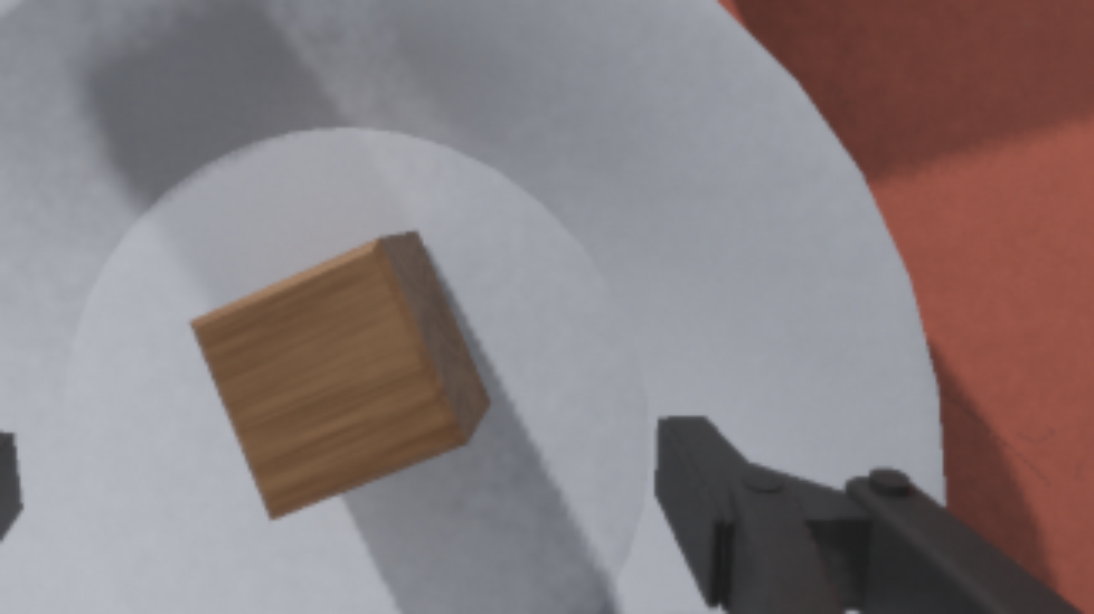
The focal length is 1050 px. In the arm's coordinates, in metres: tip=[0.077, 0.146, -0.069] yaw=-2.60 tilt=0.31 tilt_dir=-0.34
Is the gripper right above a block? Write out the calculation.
Block: at (343, 374)
Spot straight below the gripper: (349, 452)
Offset right in the picture ≈ 0.000 m
Offset up in the picture ≈ 0.012 m
Picture right, in the arm's axes = (cos(yaw), sin(yaw)) = (cos(-2.60), sin(-2.60)) = (-0.857, -0.516)
Picture up, in the arm's axes = (-sin(yaw), cos(yaw)) = (0.516, -0.857)
Move = offset right × picture right + offset up × picture up = 0.000 × (-0.857, -0.516) + 0.012 × (0.516, -0.857) = (0.006, -0.010) m
Target = tip + move = (0.077, 0.146) + (0.006, -0.010) = (0.083, 0.136) m
Distance to move = √(0.006² + (-0.010)²) = 0.012 m
Lined up (within 0.02 m)? 0.012 < 0.02, so yes
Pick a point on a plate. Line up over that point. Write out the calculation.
Plate: at (313, 132)
Spot straight below the gripper: (349, 452)
Offset right in the picture ≈ -0.014 m
Offset up in the picture ≈ 0.049 m
Picture right, in the arm's axes = (cos(yaw), sin(yaw)) = (cos(-2.60), sin(-2.60)) = (-0.857, -0.516)
Picture up, in the arm's axes = (-sin(yaw), cos(yaw)) = (0.516, -0.857)
Move = offset right × picture right + offset up × picture up = -0.014 × (-0.857, -0.516) + 0.049 × (0.516, -0.857) = (0.037, -0.035) m
Target = tip + move = (0.077, 0.146) + (0.037, -0.035) = (0.114, 0.111) m
Distance to move = √(0.037² + (-0.035)²) = 0.051 m
Already lined up (within 0.02 m)? 0.051 ≥ 0.02, so no
